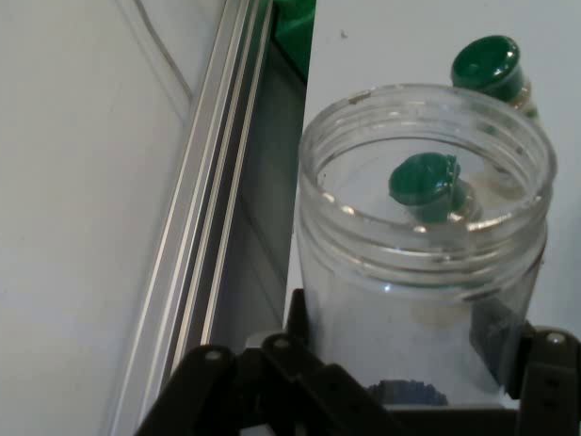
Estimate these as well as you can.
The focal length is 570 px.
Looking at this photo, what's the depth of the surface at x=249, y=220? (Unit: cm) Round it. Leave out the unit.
78
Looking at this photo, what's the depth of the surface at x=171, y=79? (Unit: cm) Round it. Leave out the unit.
74
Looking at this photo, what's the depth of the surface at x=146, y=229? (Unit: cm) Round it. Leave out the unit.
62
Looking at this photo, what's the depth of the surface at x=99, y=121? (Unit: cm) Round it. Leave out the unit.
61
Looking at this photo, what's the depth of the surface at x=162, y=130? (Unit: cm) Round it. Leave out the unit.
70
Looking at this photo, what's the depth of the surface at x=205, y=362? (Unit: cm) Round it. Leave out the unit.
13
